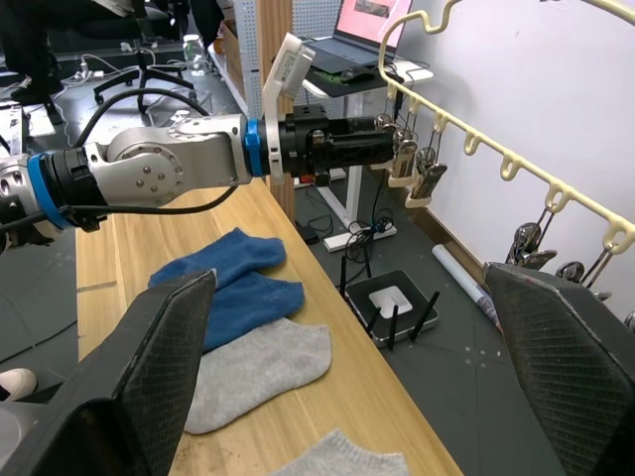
Which one is closer to the lens, the point at [320, 331] or the point at [118, 271], in this image?

The point at [320, 331]

What's the range from the camera to the point at [185, 228]?

0.599 m

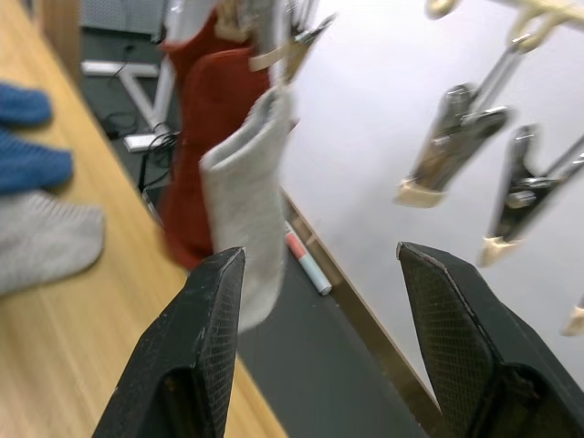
Which one is closer to the lens, the point at [438, 273] or the point at [178, 267], in this image?

The point at [438, 273]

What's the range from the camera to the point at [37, 309]?

0.253 m

